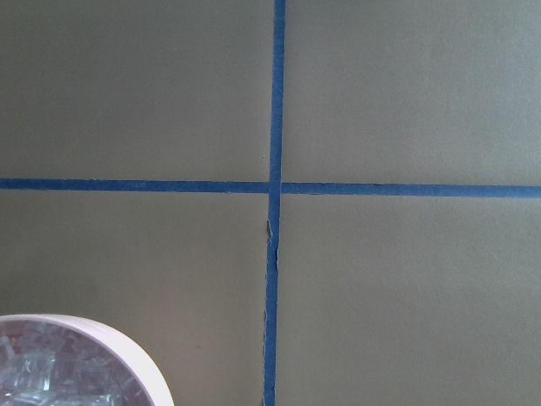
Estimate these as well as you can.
Query: From the viewpoint of this shot, is the spot at pixel (x=323, y=392) under 10 centimetres away?
Result: No
Query: Guess how far the spot at pixel (x=357, y=139) is from the lens. Use centimeters.
Result: 34.9 centimetres
Query: For this image, determine the depth of the spot at pixel (x=464, y=168). Use centimeters.
Result: 34.2 centimetres
Query: How far back from the lens is the spot at pixel (x=338, y=310), in centimeters?
Result: 34.2 centimetres
Query: Distance of the spot at pixel (x=338, y=292) from the lens, in centimeters?
Result: 34.3 centimetres
Query: In this image, is the spot at pixel (x=210, y=318) over 80 centimetres away from the camera?
Result: No
